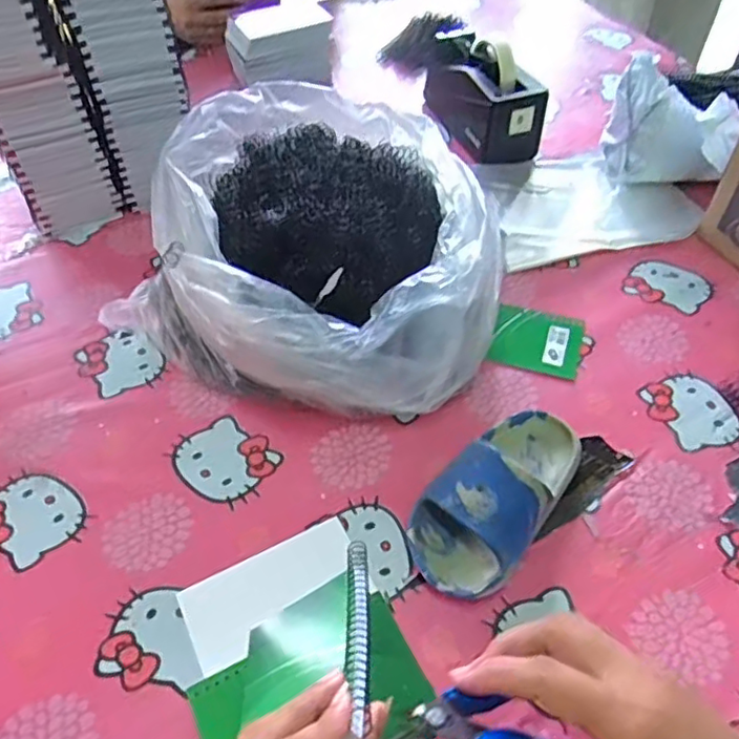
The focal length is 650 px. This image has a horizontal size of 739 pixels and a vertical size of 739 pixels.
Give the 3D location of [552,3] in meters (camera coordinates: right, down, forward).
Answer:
(0.343, -0.686, 1.213)

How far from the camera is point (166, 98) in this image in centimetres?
69.1

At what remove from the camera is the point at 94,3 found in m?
0.605

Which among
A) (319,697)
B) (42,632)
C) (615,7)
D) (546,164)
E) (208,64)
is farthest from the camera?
(615,7)

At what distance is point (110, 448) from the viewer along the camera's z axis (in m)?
0.552

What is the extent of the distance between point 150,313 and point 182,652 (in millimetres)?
316

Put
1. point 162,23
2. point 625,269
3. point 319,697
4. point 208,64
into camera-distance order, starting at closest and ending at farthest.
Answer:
1. point 319,697
2. point 162,23
3. point 625,269
4. point 208,64

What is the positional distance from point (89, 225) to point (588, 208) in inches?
23.48

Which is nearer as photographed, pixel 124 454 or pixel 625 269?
pixel 124 454

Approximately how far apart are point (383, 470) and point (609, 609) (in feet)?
0.642

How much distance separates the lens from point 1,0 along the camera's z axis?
567mm

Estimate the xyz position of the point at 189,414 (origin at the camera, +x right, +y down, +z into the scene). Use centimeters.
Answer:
(-16.0, 4.0, 57.6)

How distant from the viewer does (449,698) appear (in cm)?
29.6

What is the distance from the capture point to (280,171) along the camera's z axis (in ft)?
1.927

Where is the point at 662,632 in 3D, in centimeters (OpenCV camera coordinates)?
(20.2, 18.1, 44.5)

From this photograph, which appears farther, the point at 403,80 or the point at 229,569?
the point at 403,80

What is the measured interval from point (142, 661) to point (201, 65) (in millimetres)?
907

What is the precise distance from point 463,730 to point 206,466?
0.325 m

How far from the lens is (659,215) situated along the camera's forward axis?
774 millimetres

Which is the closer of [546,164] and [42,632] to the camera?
[42,632]

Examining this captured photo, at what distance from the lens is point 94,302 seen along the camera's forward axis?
672mm

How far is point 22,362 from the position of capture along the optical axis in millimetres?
619

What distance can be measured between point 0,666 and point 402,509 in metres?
0.300
